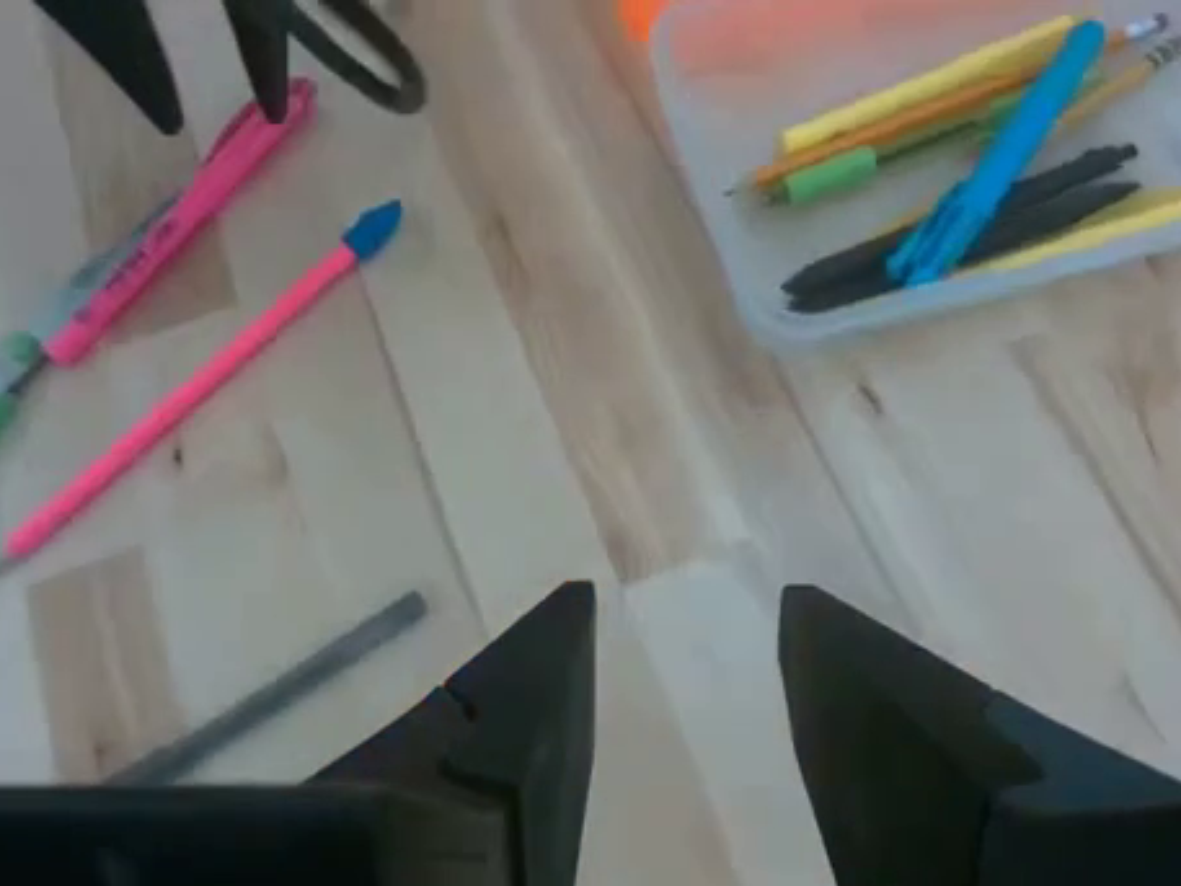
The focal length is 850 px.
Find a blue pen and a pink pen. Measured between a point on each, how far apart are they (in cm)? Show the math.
Blue pen: at (944, 236), depth ≈ 27.3 cm
Pink pen: at (249, 140), depth ≈ 31.4 cm
Difference across the image ≈ 24.8 cm
Depth difference = 31.4 − 27.3 = 4.1 cm
Distance = √(difference across the image² + depth difference²) = √(24.8² + 4.1²) = 25.1 cm
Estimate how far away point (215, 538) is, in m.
0.272
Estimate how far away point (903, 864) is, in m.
0.073
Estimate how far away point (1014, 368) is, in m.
0.288
